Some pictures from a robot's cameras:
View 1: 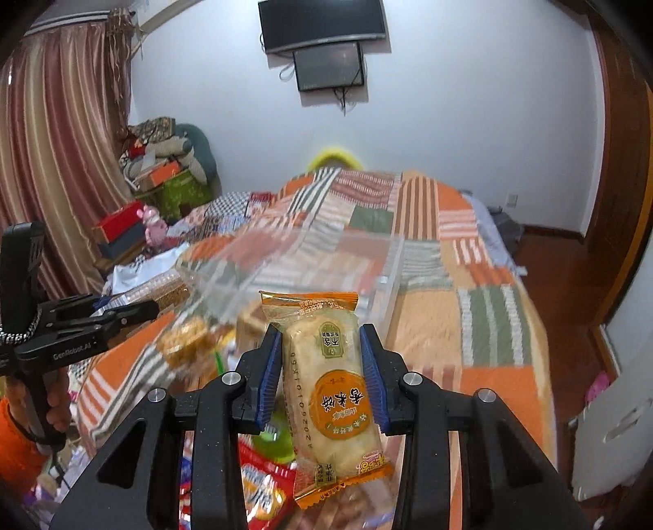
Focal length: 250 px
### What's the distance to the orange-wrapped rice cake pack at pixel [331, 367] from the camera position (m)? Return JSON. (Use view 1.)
{"result_m": 0.095}

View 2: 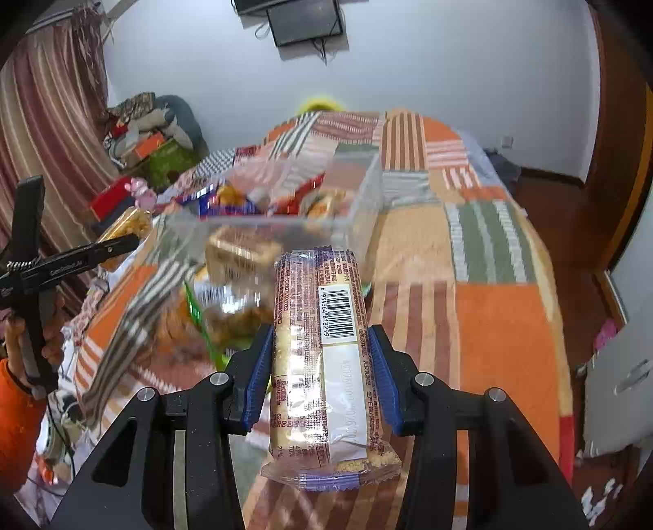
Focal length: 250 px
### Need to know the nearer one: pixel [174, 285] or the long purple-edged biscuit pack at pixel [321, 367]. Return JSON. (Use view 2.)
{"result": "long purple-edged biscuit pack at pixel [321, 367]"}

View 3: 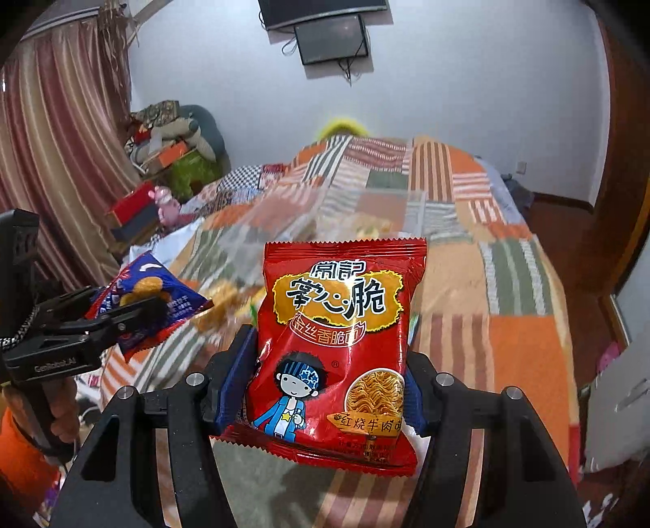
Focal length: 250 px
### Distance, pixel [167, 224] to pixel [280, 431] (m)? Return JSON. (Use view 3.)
{"result_m": 1.199}

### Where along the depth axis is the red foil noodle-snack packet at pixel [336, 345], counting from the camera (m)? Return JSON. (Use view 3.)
{"result_m": 0.092}

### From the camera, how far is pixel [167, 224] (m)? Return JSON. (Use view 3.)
{"result_m": 1.018}

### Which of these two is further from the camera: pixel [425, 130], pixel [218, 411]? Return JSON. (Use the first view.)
{"result": "pixel [425, 130]"}

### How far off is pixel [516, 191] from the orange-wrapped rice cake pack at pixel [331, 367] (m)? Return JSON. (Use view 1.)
{"result_m": 1.906}

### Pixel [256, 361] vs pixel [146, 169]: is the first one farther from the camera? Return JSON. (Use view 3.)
{"result": false}

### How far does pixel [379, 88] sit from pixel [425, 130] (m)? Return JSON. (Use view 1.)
{"result_m": 0.377}

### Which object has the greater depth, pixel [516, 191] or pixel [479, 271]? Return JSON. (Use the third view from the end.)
{"result": "pixel [516, 191]"}

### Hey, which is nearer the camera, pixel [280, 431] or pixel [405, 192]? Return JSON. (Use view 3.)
{"result": "pixel [280, 431]"}

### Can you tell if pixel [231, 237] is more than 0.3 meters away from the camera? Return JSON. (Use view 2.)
{"result": false}

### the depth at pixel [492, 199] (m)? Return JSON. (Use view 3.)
{"result_m": 0.483}

